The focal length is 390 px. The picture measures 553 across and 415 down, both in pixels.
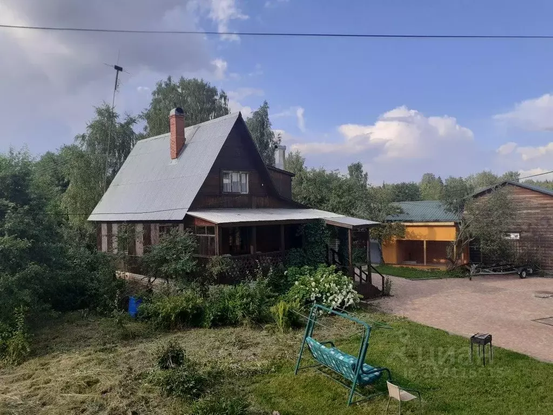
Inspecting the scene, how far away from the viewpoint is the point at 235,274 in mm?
13227

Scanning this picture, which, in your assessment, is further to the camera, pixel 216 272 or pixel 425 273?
pixel 425 273

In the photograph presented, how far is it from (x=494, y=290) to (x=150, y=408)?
14.9m

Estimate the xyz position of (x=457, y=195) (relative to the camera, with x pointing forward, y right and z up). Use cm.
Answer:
(2306, 1060, 71)

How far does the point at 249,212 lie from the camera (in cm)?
1569

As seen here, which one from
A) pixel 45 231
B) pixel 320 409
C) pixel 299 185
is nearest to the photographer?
pixel 320 409

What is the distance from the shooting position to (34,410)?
5691mm

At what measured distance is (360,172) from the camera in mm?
48969

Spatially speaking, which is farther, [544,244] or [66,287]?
[544,244]

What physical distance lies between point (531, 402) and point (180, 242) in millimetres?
9923

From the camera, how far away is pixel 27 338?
876cm

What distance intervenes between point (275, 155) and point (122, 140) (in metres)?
12.6

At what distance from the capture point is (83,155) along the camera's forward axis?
24.6 meters

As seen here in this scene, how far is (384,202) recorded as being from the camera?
994 inches

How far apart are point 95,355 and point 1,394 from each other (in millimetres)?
1780

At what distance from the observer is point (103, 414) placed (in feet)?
18.2

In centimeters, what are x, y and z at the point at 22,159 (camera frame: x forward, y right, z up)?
(1080, -697, 131)

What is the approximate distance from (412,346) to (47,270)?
9.09 m

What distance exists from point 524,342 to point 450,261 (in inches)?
552

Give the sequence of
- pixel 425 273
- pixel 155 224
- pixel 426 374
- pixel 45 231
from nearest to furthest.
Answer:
pixel 426 374 → pixel 45 231 → pixel 155 224 → pixel 425 273

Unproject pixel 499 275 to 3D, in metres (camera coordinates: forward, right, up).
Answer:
(21.03, 11.92, -3.63)

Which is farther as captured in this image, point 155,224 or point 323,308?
point 155,224

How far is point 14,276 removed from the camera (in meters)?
8.99
